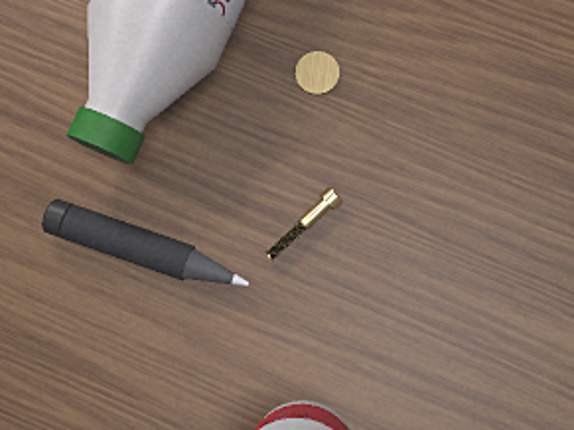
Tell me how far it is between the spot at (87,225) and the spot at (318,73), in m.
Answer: About 0.123 m
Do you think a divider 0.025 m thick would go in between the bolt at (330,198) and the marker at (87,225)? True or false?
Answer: False
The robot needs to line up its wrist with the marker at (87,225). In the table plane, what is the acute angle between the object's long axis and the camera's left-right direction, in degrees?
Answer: About 19°
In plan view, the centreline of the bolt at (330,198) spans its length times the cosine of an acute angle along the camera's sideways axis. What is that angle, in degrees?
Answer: About 42°
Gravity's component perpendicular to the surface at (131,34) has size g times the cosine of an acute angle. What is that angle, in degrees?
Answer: About 26°
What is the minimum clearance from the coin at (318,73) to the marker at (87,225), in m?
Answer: About 0.086 m
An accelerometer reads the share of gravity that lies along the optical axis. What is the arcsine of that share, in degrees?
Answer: About 82°
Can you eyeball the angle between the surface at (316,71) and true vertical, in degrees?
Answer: About 90°
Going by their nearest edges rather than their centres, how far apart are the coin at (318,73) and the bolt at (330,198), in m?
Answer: About 0.044 m
